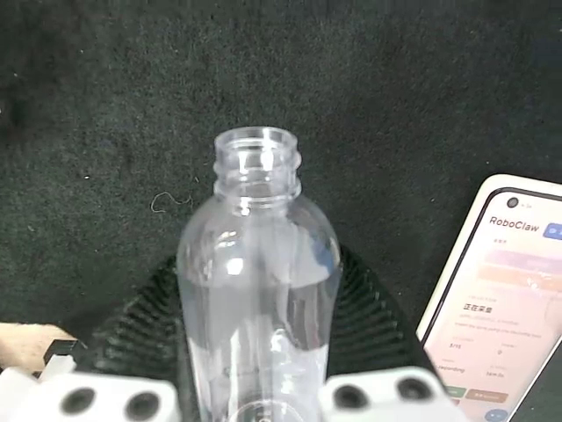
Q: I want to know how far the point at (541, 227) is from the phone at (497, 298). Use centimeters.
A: Close to 3.9cm.
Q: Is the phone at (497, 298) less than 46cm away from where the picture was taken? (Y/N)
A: Y
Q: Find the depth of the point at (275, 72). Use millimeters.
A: Roughly 156mm from the viewpoint.
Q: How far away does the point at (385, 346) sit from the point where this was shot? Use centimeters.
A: Maybe 8.9cm.
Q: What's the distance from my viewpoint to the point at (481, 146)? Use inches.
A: 6.6in from the camera.
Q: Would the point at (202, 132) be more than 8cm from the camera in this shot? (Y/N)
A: Y
